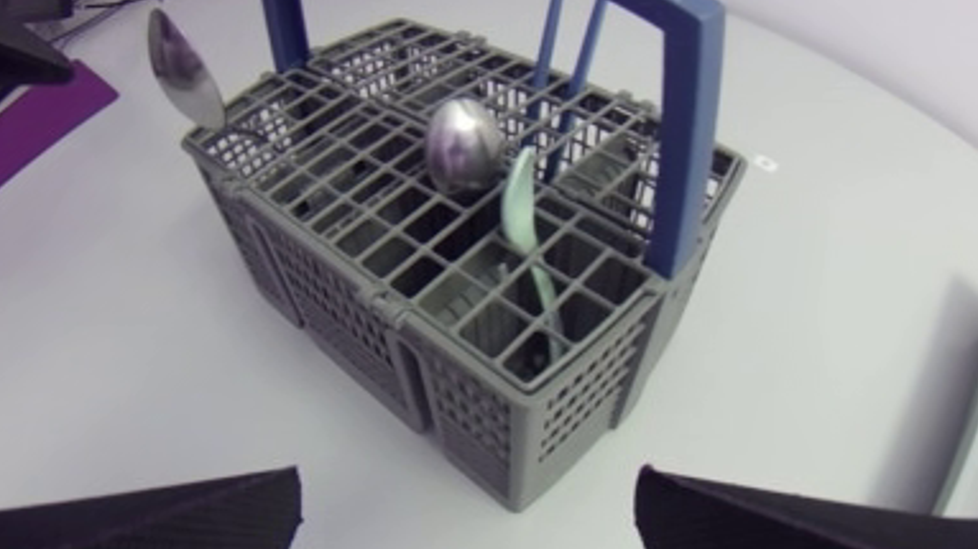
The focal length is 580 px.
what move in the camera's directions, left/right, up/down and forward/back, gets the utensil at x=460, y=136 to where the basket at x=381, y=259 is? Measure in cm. left 2.7 / down 4.1 / forward 0.6
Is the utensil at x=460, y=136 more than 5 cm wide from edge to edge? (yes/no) no
